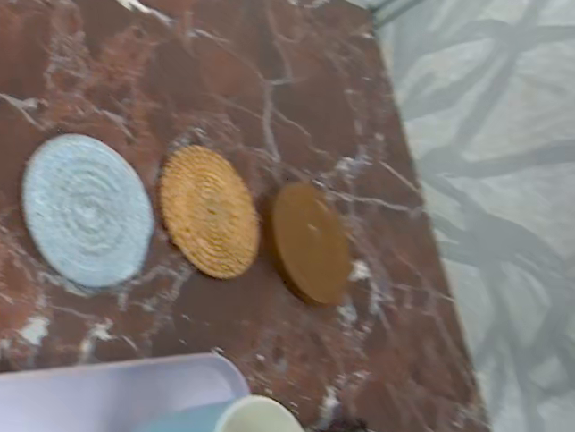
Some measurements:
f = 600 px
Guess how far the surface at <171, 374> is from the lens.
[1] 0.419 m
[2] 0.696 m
1
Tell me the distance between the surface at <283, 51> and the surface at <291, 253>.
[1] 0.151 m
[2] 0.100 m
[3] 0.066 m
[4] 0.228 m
4
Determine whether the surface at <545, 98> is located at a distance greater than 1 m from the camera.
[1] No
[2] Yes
1
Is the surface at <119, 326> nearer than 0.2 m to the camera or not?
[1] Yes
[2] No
2
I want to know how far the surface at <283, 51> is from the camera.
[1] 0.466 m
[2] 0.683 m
2
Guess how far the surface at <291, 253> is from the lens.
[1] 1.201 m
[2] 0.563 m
2
